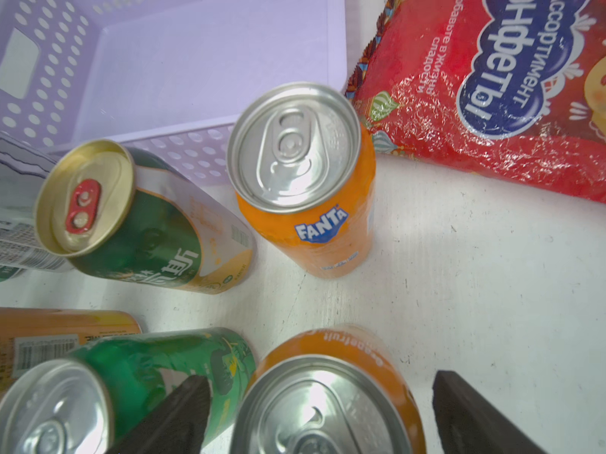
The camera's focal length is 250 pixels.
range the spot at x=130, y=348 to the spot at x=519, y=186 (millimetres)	260
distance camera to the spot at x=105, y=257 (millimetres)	113
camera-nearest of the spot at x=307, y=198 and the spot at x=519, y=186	spot at x=307, y=198
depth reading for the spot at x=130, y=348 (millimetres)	109
